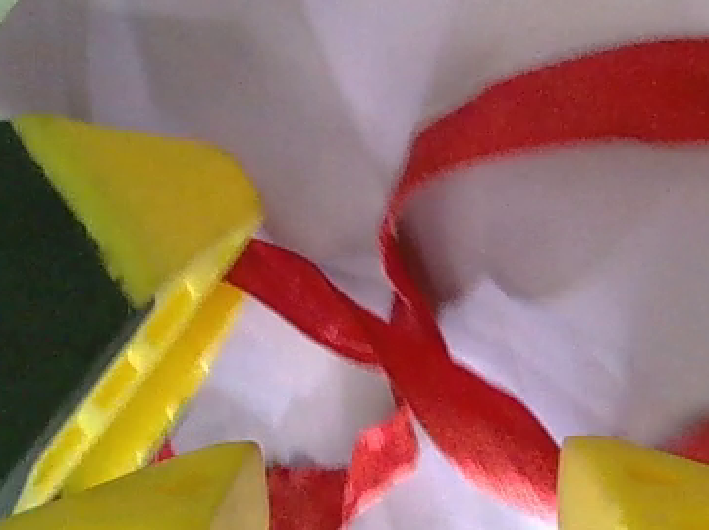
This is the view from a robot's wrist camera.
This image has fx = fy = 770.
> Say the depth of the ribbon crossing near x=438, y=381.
15.9 centimetres.
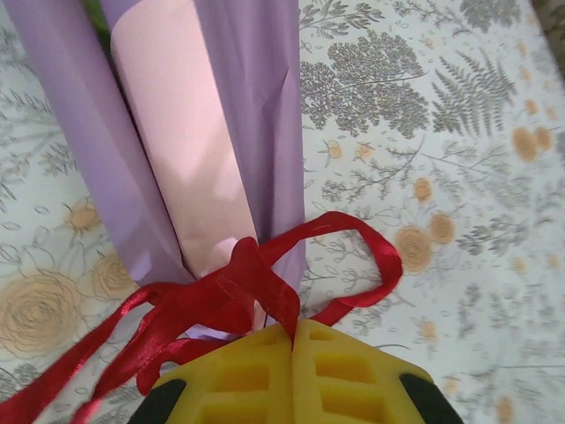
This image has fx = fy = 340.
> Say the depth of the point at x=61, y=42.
14.9 centimetres.
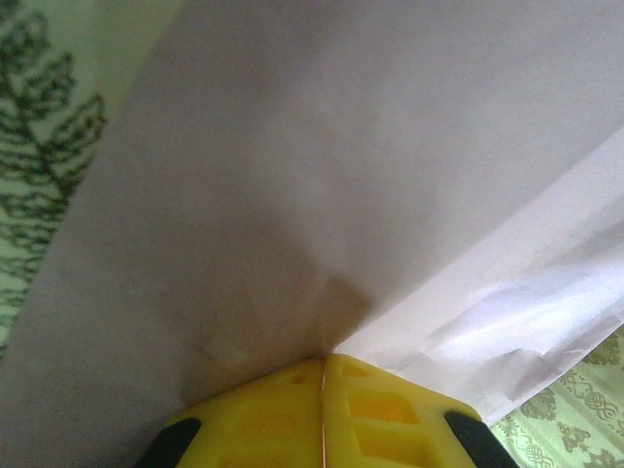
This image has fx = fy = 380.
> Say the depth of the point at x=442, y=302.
10.5 centimetres.
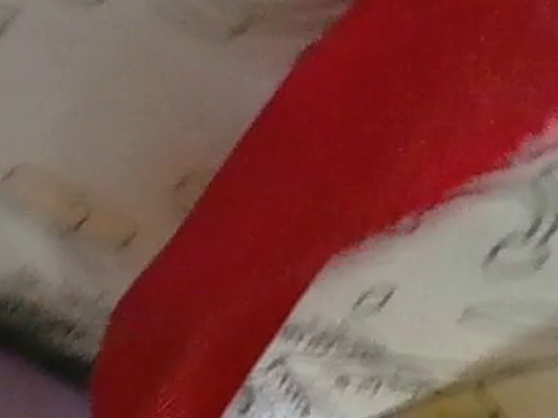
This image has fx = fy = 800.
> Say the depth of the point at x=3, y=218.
8.0 centimetres.
